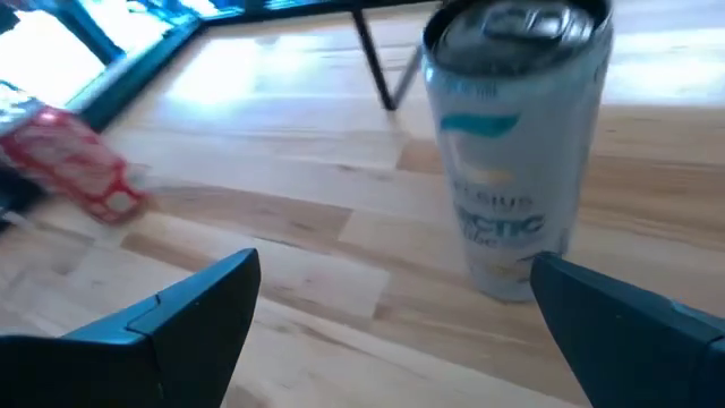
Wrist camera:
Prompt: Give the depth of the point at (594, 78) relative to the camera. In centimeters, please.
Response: 11.2 centimeters.

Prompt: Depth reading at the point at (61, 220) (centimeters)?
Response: 42.5 centimeters.

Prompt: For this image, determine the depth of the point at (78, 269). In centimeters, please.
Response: 36.0 centimeters.

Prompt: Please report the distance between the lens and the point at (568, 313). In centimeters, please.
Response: 9.2 centimeters.

